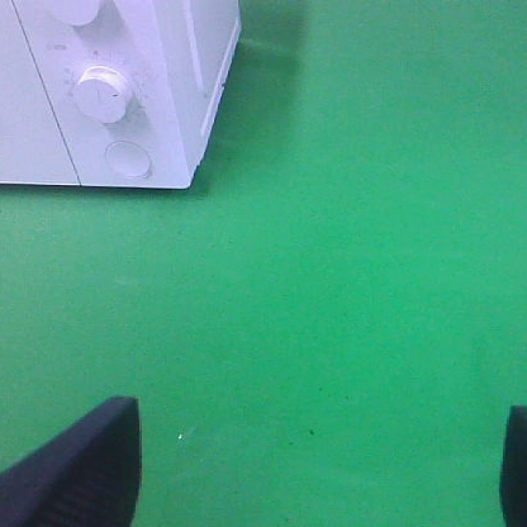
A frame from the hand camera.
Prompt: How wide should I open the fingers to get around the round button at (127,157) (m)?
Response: 0.034 m

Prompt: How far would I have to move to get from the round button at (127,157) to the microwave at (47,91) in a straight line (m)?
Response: 0.071 m

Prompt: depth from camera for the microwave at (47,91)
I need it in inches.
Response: 18.1 in

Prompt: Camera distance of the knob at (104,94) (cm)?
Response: 44.1 cm

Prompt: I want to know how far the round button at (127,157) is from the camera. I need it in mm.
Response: 500 mm

